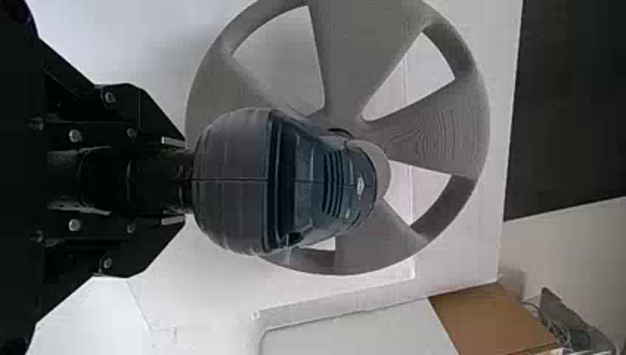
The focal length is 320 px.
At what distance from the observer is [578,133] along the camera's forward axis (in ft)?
3.769

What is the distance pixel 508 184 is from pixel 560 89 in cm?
35.7

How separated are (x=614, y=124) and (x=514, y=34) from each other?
1.944ft

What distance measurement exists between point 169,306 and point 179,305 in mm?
14

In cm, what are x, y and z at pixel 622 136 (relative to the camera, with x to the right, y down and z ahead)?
(116.9, -16.2, 119.2)

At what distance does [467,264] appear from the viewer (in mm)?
1224

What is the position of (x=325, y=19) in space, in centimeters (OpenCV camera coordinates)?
(1.1, -12.8, 25.5)

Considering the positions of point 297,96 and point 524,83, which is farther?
point 524,83

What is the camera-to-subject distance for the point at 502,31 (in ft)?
3.109

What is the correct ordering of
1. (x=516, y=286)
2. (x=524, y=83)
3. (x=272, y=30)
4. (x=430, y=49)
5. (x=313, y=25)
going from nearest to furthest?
(x=313, y=25), (x=272, y=30), (x=430, y=49), (x=524, y=83), (x=516, y=286)

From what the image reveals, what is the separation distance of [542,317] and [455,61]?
1.437 meters

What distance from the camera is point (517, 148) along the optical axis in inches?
44.37

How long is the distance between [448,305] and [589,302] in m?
0.891

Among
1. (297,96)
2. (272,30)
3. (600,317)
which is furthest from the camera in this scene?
(600,317)

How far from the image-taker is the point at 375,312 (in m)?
1.223

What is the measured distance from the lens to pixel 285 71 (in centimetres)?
35.4

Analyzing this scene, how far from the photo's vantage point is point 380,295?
1215 millimetres

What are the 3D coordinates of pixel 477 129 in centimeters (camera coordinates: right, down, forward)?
(14.7, -4.5, 28.1)

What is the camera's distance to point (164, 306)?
1.446 feet

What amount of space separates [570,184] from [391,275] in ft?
3.883

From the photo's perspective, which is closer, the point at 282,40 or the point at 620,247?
the point at 282,40

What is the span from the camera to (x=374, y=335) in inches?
45.07

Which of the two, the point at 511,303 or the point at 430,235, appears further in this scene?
the point at 511,303
